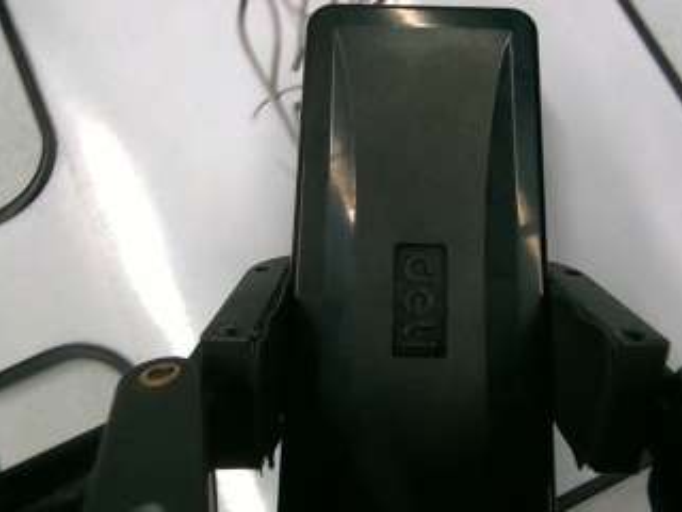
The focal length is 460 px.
Operator: Estimate the true distance between the black block eraser near (414, 237) and pixel (403, 188). Reply in plain English.
Robot: Just about 0.9 cm.
Operator: What distance is pixel (163, 231) from the camera at? Reply in plain English.
Robot: Around 12.1 cm.
Operator: distance from pixel (472, 440) to pixel (163, 231)? Reply in plain English.
Robot: The distance is about 9.0 cm.
Operator: distance pixel (143, 165) and pixel (414, 400)
Reply in plain English.
Robot: approx 9.4 cm
Operator: Can you estimate how far pixel (26, 252) is from pixel (670, 50)? Reply in plain English.
Robot: The distance is about 18.4 cm.
Operator: Estimate how far from the lens pixel (414, 400) is. Reply in plain English.
Robot: Maybe 7.3 cm.
